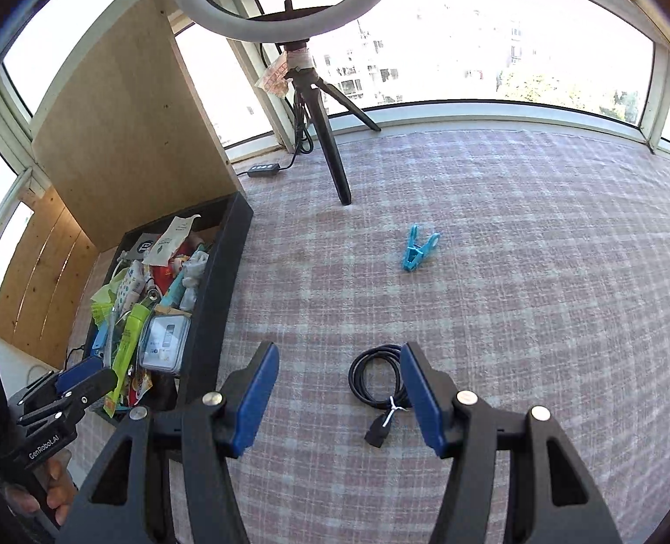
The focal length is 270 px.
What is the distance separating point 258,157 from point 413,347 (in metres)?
0.483

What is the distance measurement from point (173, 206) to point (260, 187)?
0.577ft

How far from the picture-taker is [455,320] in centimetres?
23.3

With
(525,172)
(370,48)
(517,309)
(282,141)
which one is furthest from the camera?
(282,141)

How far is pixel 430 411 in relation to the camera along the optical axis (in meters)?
0.072

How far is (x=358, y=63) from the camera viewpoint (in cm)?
34.6

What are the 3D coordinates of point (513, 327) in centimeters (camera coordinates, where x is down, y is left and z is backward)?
(5.2, -17.1, -21.0)

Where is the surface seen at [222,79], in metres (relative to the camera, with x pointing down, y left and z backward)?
(-0.351, 0.205, -0.361)

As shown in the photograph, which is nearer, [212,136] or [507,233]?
[507,233]

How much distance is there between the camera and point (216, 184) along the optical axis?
0.383m

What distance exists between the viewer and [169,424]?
2.50 inches

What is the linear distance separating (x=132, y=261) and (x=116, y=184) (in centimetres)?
17.6

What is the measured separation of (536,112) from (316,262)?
1.640 ft

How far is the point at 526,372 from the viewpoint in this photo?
18.6cm

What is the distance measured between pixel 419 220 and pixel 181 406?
0.332m

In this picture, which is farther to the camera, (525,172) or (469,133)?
(469,133)

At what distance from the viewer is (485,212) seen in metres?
0.281

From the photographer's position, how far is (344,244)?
312 mm

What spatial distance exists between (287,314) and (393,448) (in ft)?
0.573

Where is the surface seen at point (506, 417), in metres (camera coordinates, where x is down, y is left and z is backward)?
(0.047, -0.055, -0.063)

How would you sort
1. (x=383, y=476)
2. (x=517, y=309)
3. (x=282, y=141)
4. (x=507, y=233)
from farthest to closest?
(x=282, y=141)
(x=507, y=233)
(x=517, y=309)
(x=383, y=476)

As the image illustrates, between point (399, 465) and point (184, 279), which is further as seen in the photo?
point (184, 279)

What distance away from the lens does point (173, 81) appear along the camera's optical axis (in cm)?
25.0
